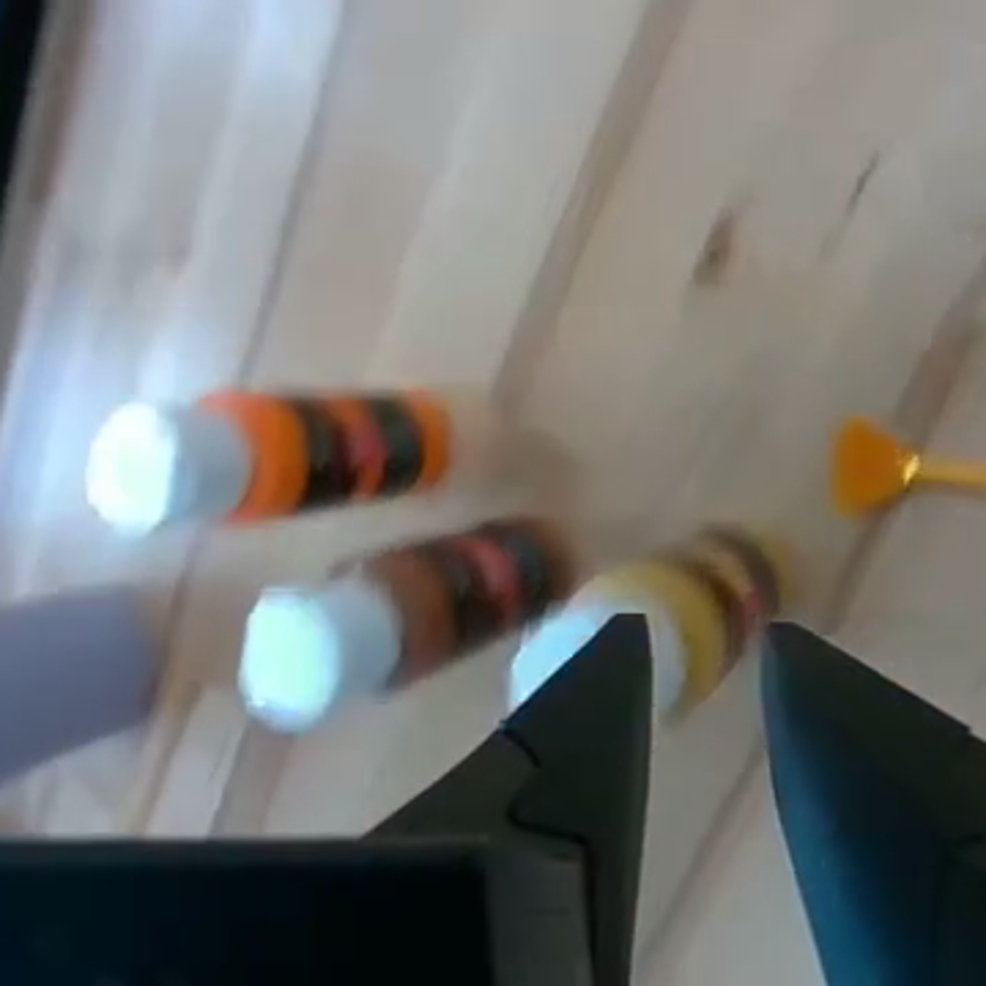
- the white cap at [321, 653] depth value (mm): 179
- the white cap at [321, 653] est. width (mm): 33
